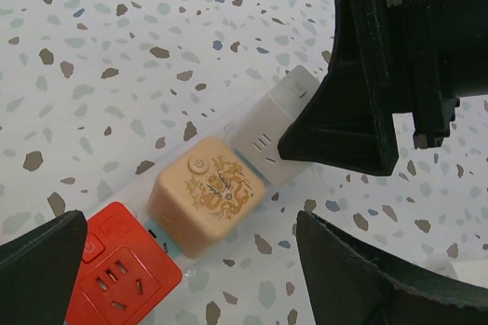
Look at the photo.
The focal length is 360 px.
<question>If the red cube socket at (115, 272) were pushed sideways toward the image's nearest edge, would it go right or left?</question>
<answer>left</answer>
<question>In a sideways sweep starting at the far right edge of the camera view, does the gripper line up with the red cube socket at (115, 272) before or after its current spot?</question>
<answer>after</answer>
